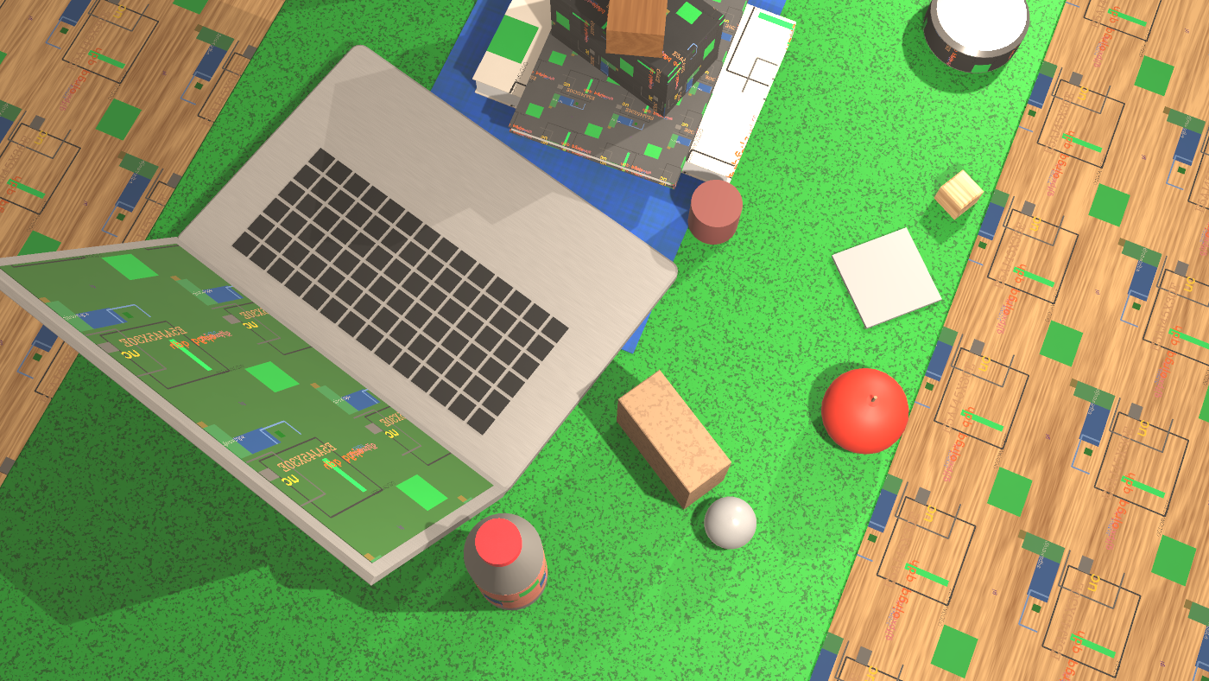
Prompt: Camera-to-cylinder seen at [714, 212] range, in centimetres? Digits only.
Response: 106.5

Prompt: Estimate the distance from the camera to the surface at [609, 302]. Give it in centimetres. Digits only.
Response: 106.9

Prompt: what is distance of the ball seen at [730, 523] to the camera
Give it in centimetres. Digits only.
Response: 98.8

